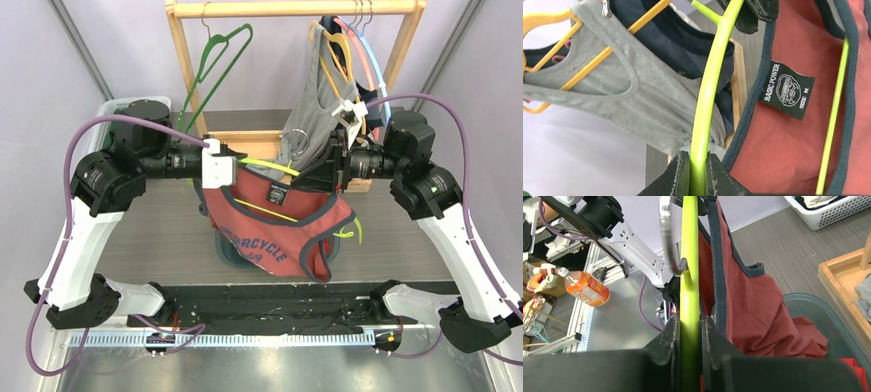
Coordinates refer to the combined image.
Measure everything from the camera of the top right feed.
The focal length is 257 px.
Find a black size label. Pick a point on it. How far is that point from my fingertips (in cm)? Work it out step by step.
Where the fingertips would meet: pixel (696, 156), depth ≈ 14.9 cm
Black size label: pixel (788, 89), depth ≈ 20.4 cm
Ahead = object depth - fingertip depth = 20.4 - 14.9 = 5.5 cm
Right of the fingertips ≈ 7.2 cm
Down from the fingertips ≈ -4.7 cm
Distance = √(ahead² + right² + down²) = √(5.5² + 7.2² + (-4.7)²) = 10.2 cm
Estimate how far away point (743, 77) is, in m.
0.670
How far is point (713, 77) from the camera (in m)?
0.138
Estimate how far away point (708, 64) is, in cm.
14.1
